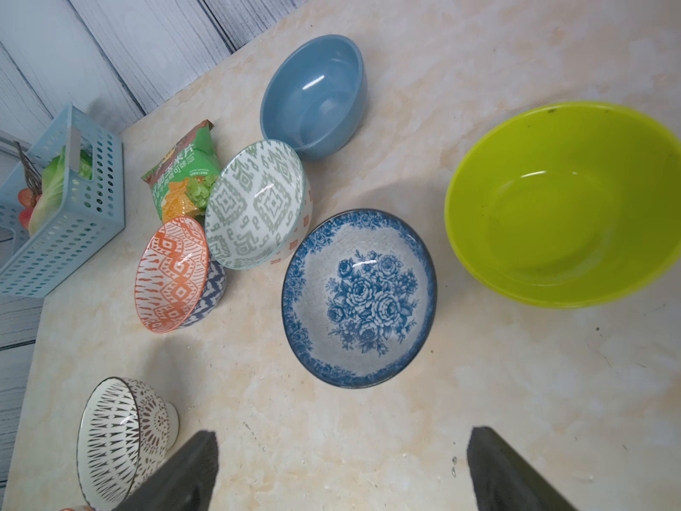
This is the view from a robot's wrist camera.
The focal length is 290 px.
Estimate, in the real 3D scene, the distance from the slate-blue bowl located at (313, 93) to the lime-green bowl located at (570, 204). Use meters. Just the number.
0.256
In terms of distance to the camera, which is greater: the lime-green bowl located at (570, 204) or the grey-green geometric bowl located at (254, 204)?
grey-green geometric bowl
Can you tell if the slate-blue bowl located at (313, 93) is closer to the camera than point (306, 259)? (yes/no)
no
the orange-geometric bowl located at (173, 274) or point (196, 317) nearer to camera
point (196, 317)
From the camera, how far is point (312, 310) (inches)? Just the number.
8.5
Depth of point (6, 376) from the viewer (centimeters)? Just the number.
50.2
